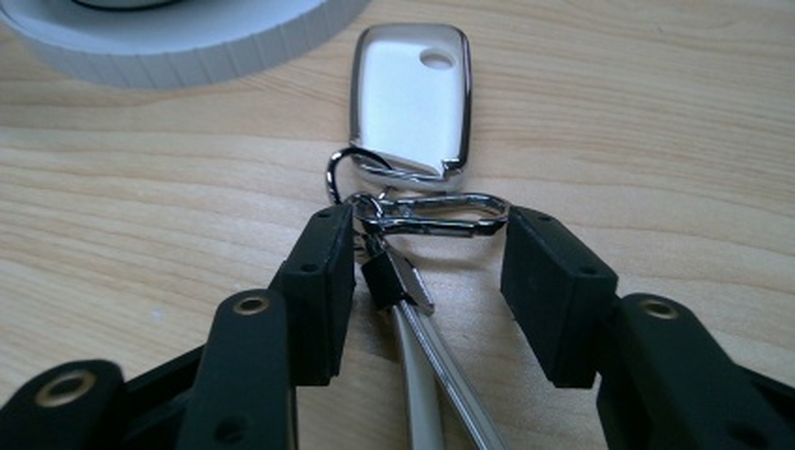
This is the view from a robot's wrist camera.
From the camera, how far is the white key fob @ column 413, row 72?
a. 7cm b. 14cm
b
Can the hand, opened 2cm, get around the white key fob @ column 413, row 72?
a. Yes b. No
b
